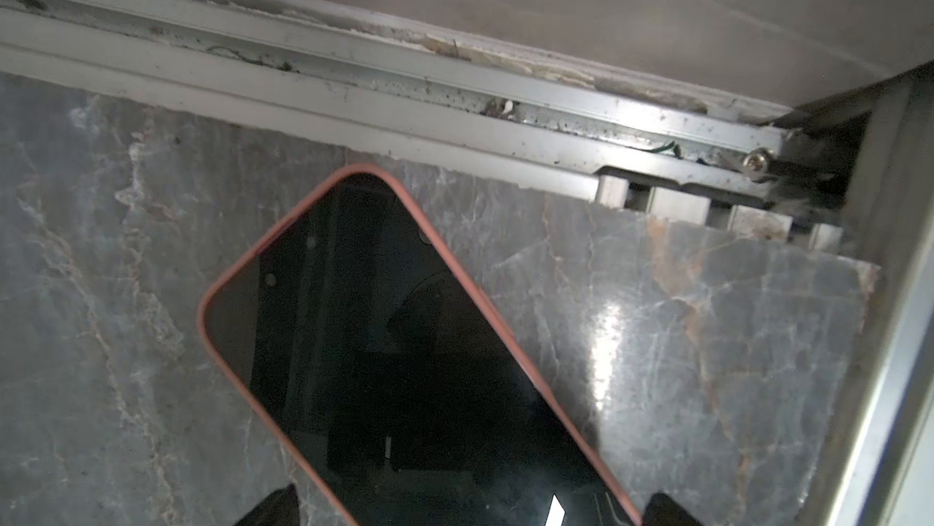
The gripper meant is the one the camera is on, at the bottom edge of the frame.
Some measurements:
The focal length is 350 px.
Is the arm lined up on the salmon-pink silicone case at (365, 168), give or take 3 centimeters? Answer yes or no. no
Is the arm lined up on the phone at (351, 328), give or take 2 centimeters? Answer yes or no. no
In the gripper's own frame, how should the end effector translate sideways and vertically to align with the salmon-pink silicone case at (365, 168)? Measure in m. 0.03 to the left; 0.08 up
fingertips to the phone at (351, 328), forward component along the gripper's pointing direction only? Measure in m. 0.03
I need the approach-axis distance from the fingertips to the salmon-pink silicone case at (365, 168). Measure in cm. 4
